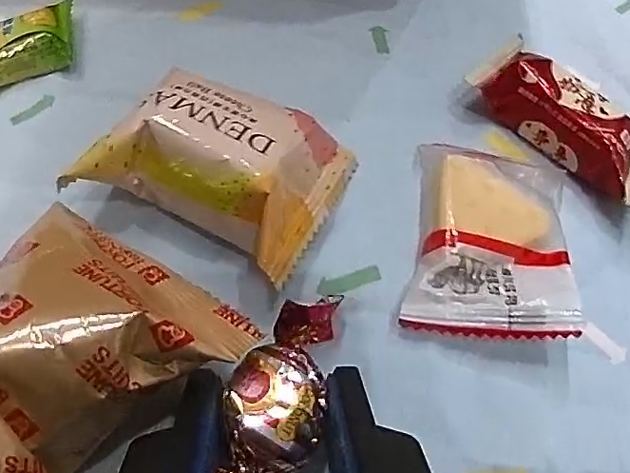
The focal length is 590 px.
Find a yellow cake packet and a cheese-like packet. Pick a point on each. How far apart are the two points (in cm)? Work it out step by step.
Yellow cake packet: at (218, 167), depth ≈ 12.6 cm
Cheese-like packet: at (486, 238), depth ≈ 13.7 cm
Gap in the image plane ≈ 6.6 cm
Depth gap = 13.7 − 12.6 = 1.1 cm
Distance = √(gap in the image plane² + depth gap²) = √(6.6² + 1.1²) = 6.7 cm
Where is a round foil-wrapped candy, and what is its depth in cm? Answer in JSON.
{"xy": [276, 395], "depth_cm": 10.8}
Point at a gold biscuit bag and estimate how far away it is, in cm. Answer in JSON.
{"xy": [56, 362], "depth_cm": 9.3}
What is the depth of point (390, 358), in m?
0.130
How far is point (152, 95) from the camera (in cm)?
13.4
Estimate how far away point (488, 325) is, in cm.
12.6
